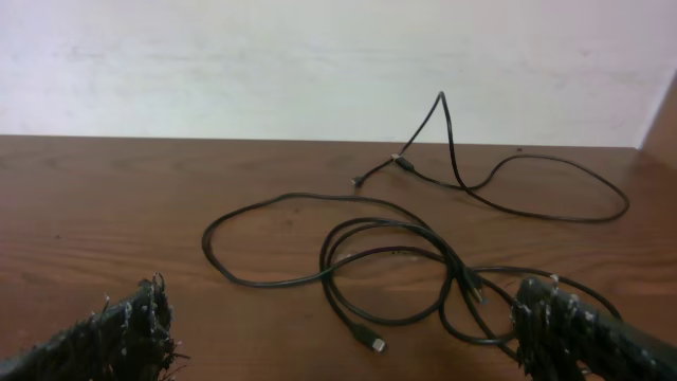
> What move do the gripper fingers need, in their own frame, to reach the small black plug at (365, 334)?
right by 0.023 metres, down by 0.144 metres and forward by 0.125 metres
